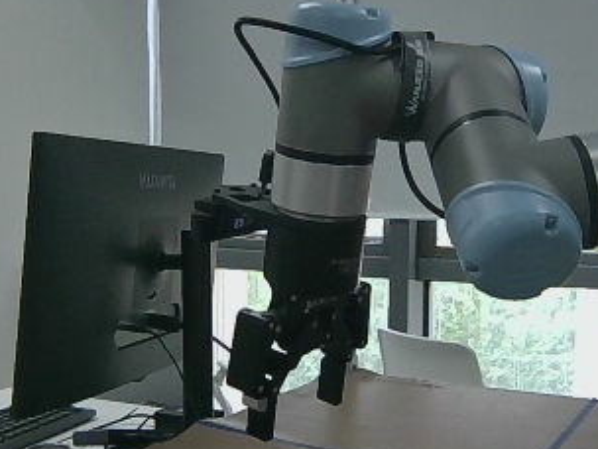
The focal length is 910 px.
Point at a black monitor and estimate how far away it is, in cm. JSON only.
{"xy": [111, 203], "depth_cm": 113.6}
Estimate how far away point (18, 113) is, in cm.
246.1
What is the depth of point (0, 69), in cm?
240.1
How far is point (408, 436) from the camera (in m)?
1.06
